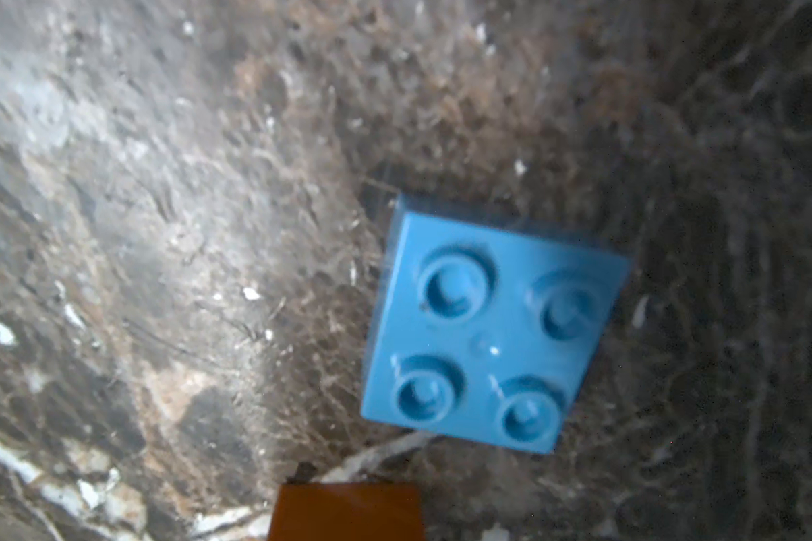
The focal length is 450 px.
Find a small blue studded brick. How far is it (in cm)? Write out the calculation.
Location: (496, 301)
Opposite edges: (376, 306), (592, 355)
Size in the image = sqrt((592 - 376)**2 + (355 - 306)**2) = 221 px
Real size ~ 3.3 cm
Depth = focal length * real size / size in the image = 450 * 3.3 / 221 = 6.7 cm
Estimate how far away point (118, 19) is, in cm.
7.2
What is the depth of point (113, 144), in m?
0.079
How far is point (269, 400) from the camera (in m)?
0.096
